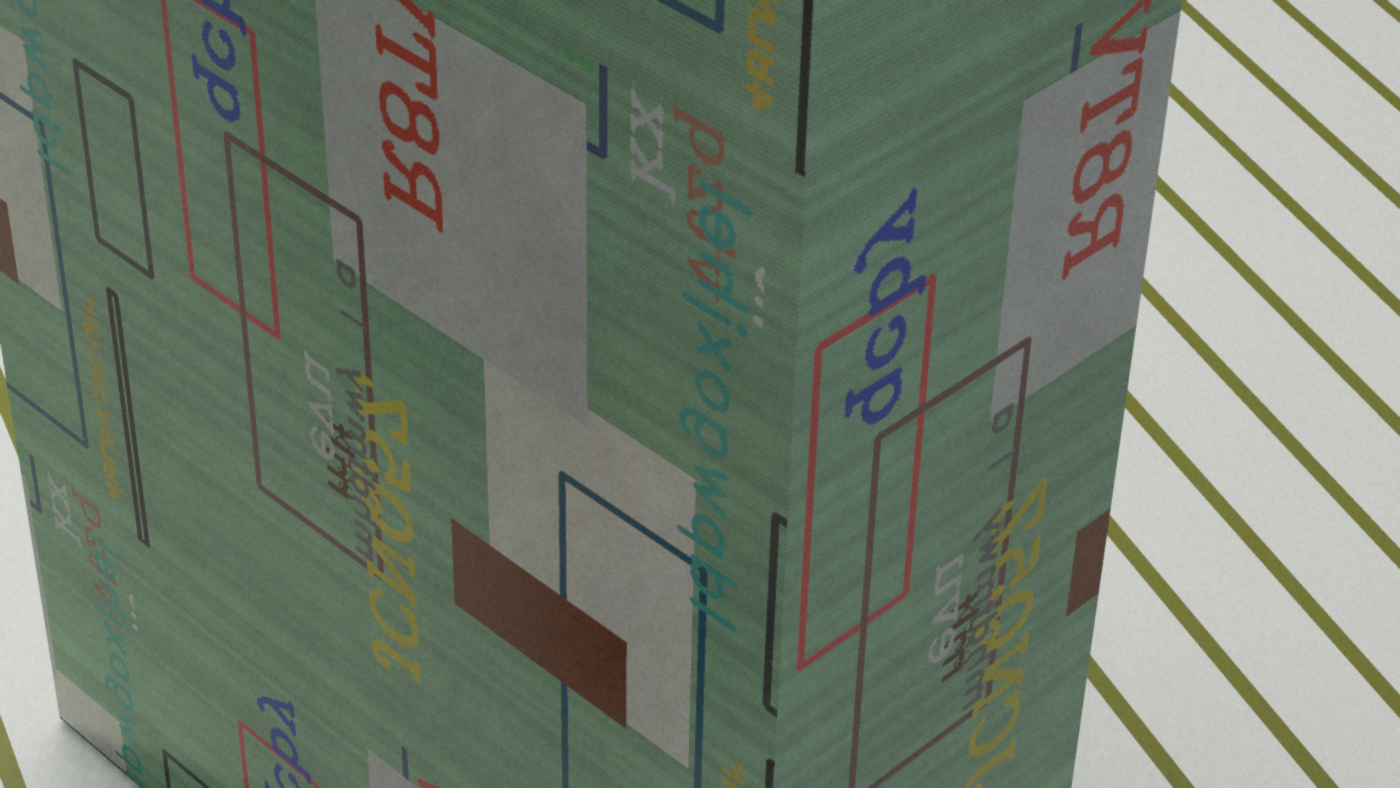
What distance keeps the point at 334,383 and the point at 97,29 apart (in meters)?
0.053

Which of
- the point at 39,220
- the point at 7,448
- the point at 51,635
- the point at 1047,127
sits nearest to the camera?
the point at 1047,127

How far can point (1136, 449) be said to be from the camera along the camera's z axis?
0.532 m

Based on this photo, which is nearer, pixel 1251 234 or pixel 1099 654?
pixel 1099 654

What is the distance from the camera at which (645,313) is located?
30.4 centimetres

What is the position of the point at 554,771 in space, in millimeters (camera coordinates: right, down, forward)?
(-18, 47, 360)

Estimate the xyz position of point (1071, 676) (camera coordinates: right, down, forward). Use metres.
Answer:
(0.047, 0.036, 0.370)

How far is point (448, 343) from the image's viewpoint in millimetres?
335

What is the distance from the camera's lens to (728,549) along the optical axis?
1.023ft

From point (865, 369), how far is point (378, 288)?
6.9cm

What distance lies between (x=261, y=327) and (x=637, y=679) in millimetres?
69

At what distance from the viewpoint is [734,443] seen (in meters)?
0.303

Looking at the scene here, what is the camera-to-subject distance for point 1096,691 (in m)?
0.481

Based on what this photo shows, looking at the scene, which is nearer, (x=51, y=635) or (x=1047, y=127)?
(x=1047, y=127)

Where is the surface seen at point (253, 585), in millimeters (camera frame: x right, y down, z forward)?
(-61, 26, 398)

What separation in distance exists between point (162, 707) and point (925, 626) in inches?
5.92

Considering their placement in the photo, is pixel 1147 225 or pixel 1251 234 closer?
pixel 1147 225

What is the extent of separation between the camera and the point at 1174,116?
620mm

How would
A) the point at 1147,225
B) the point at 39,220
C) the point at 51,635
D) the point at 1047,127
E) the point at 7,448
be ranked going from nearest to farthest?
the point at 1047,127, the point at 1147,225, the point at 39,220, the point at 51,635, the point at 7,448

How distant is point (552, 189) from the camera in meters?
0.306

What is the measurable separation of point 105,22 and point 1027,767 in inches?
5.85

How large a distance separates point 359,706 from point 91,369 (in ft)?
0.201

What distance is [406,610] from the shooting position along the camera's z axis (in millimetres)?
370
